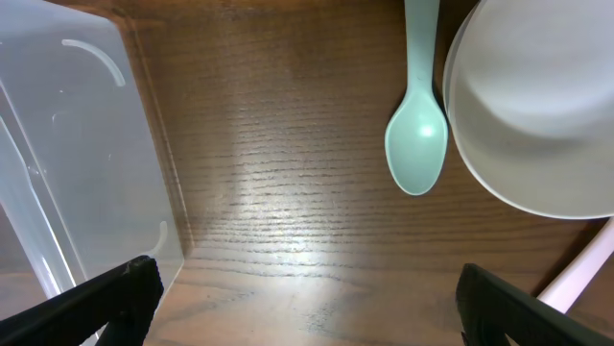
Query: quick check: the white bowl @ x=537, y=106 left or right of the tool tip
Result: Right
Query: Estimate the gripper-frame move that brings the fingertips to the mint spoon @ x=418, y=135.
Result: 61 mm right, 20 mm up and 89 mm forward
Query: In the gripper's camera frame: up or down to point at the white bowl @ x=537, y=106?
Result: Up
